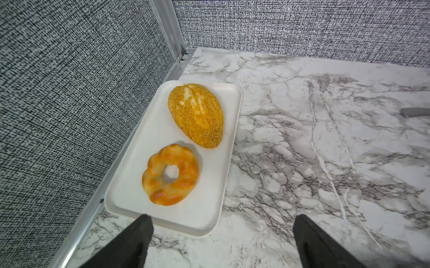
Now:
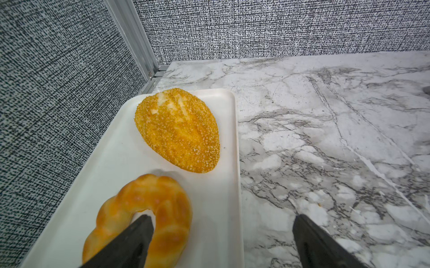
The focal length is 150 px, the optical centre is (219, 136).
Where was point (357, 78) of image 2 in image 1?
[350, 89]
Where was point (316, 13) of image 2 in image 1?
[332, 18]
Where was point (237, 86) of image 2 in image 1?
[247, 82]
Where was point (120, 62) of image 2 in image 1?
[156, 46]
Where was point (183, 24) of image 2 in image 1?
[210, 14]
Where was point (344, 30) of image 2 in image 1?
[358, 37]
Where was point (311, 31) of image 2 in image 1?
[325, 35]
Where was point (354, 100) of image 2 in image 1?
[337, 110]
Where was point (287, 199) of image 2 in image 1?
[258, 174]
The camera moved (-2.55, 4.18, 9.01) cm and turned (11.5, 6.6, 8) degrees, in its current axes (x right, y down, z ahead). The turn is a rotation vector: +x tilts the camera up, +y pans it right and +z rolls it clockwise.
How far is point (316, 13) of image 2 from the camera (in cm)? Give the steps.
Match in image 1: (332, 18)
Lens distortion: small, but non-square pixels can throw off triangulation
Estimated depth ≈ 31.9 cm
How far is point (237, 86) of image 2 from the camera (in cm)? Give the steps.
Match in image 1: (247, 82)
Lens distortion: small
Corrected for the turn = (247, 82) rotated by (-11.5, -6.6, -8) degrees = (223, 113)
Shift in y = 113 − 86 = 27 px
Pixels from centre = 113 − 136 = -23 px
Depth = (focal length × move down − pixels from centre × move ahead) / shift = (150 × 4.18 − (-23) × 9.01) / 27 = (627 − (-207.23)) / 27 = 834.23 / 27 = 30.9 cm
